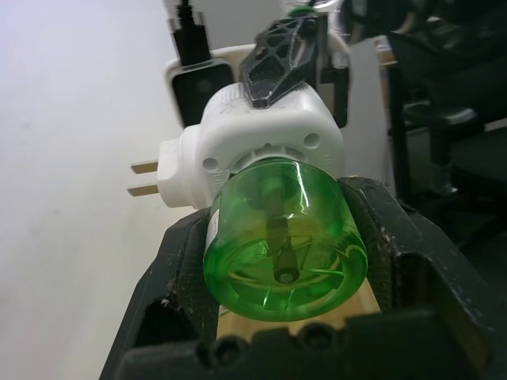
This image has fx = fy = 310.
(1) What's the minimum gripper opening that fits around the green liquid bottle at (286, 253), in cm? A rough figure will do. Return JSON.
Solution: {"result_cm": 4}
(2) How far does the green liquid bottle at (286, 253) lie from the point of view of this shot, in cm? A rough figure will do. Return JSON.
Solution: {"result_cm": 8}
